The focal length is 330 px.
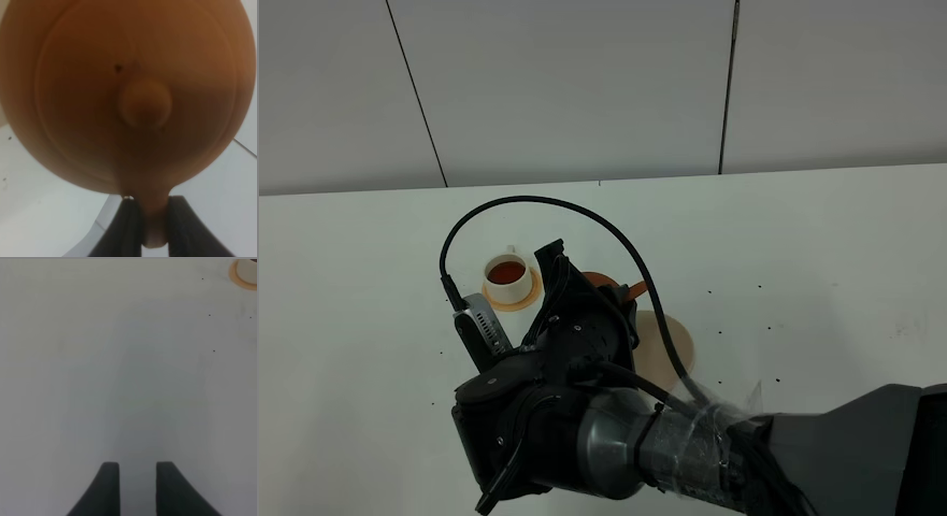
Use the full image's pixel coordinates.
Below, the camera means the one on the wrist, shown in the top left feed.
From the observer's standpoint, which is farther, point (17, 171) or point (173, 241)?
point (17, 171)

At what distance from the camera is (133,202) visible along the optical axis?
0.108m

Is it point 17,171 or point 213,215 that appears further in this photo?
point 213,215

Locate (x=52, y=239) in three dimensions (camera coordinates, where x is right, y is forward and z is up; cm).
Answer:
(-12.3, 54.1, -18.2)

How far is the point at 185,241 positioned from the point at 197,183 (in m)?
0.477

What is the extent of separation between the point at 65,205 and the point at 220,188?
0.795ft

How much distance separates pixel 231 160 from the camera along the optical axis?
1.626 ft

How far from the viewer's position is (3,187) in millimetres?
314

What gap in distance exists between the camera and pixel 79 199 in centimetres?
50.5

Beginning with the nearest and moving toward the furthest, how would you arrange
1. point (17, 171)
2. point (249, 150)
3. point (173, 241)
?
point (173, 241) → point (17, 171) → point (249, 150)

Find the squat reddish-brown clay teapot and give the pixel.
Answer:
[127,90]

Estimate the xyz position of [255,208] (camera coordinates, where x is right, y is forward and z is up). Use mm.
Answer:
(191, 488, -120)

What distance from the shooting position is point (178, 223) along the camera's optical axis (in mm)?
94

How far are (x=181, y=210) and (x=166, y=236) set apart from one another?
0.056ft

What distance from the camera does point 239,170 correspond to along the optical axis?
1.607 ft

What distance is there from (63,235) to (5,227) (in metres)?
0.215

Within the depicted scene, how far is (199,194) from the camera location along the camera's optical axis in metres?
0.550

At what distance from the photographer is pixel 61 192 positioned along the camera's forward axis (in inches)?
16.98
